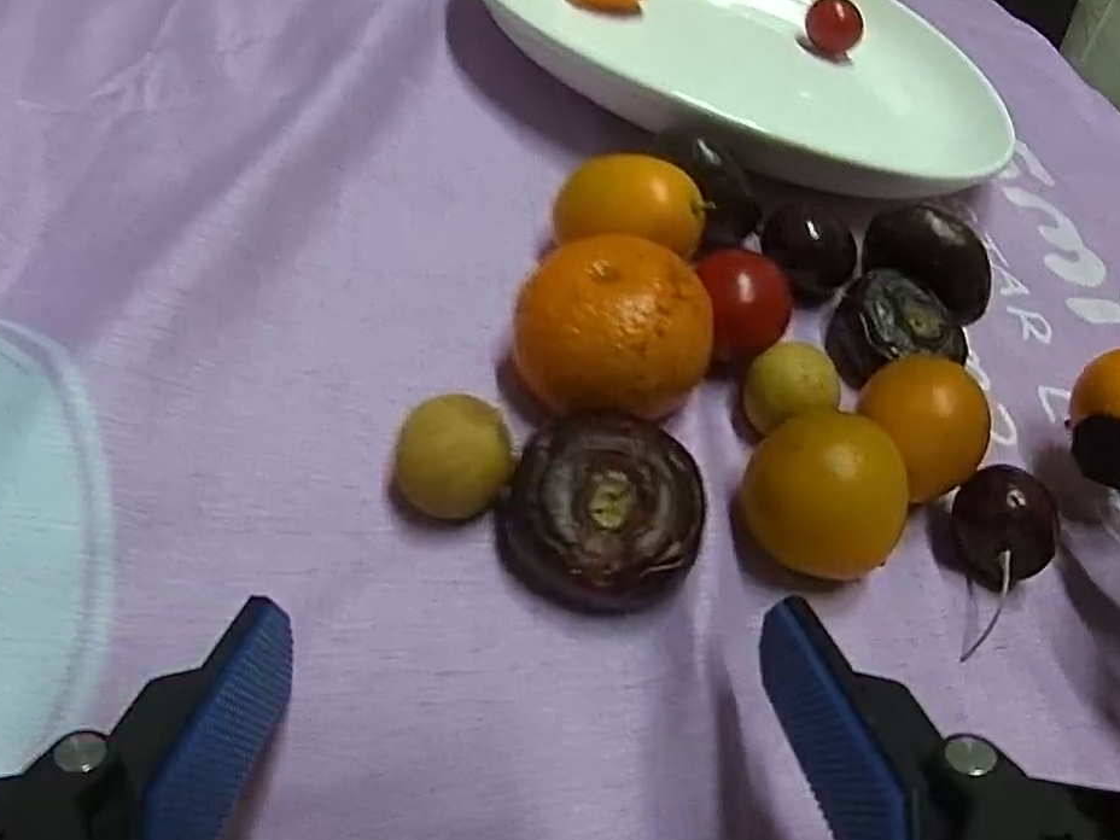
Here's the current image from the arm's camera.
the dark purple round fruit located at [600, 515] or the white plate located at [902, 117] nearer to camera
The dark purple round fruit.
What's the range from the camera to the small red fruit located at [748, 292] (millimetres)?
174 millimetres.
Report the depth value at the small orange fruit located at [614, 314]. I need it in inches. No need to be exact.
6 inches.
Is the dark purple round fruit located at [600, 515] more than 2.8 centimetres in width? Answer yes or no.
Yes.
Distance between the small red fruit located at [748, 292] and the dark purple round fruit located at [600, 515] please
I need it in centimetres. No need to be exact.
7 centimetres.
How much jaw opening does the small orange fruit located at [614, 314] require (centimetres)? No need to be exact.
4 centimetres.
